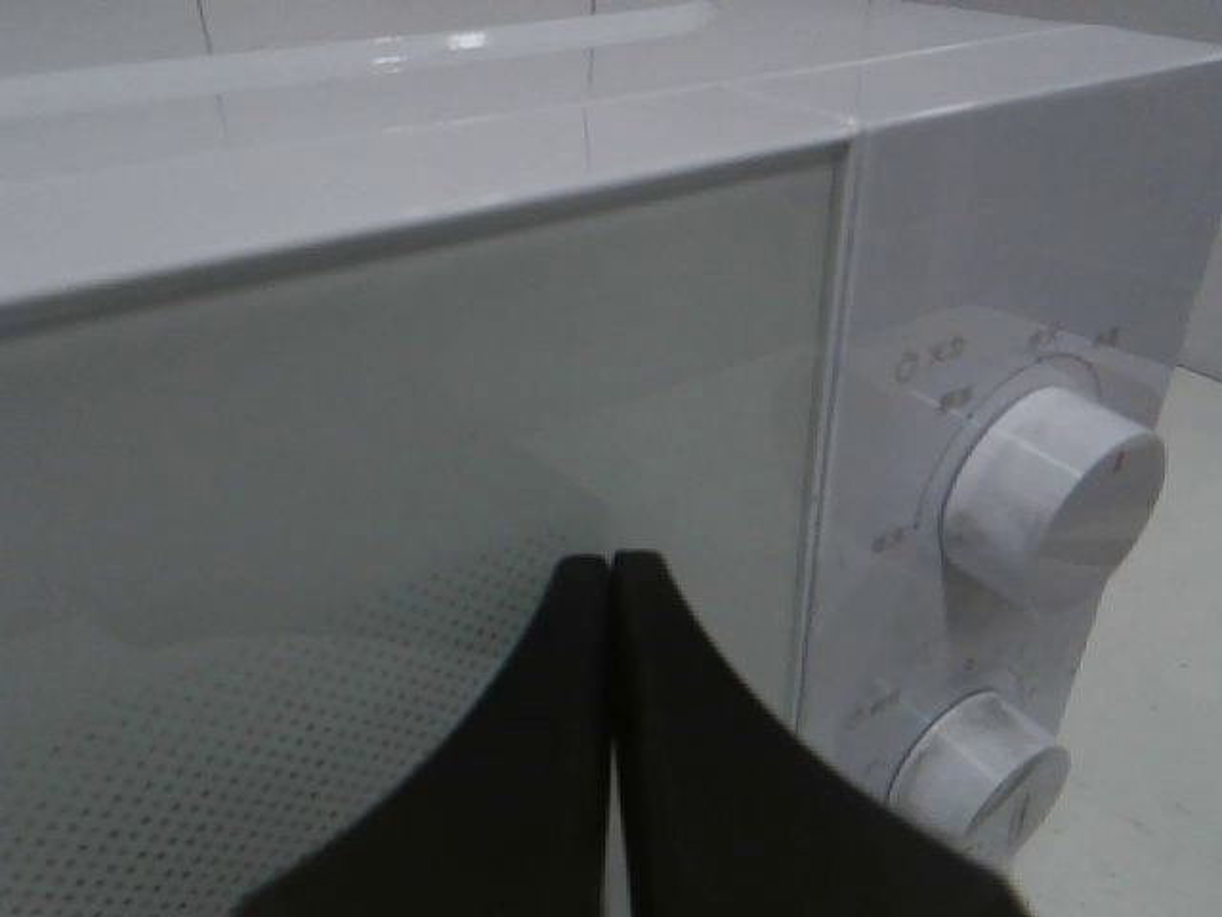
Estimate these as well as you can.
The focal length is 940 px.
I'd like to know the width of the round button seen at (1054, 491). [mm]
About 32 mm, judging by the image.
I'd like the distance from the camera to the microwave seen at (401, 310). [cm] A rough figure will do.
Approximately 9 cm.
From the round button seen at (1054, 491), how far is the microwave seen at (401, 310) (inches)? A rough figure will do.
Approximately 4 in.
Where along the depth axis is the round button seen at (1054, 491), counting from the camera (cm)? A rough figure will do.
Estimated at 14 cm.
